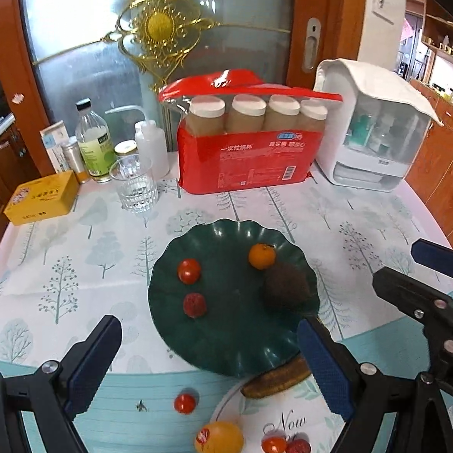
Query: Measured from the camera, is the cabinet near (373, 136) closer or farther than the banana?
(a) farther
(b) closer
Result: a
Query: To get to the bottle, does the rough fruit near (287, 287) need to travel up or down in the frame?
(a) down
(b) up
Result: b
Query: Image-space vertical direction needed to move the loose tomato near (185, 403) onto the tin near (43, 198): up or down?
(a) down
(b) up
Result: b
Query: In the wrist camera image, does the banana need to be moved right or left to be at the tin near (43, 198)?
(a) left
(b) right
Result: a
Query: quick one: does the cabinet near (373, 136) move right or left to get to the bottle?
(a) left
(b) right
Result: a
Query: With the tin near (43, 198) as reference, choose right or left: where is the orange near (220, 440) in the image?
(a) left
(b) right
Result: b
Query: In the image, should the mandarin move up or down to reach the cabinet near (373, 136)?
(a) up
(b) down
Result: a
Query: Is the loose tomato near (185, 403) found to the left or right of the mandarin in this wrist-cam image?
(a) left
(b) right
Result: a
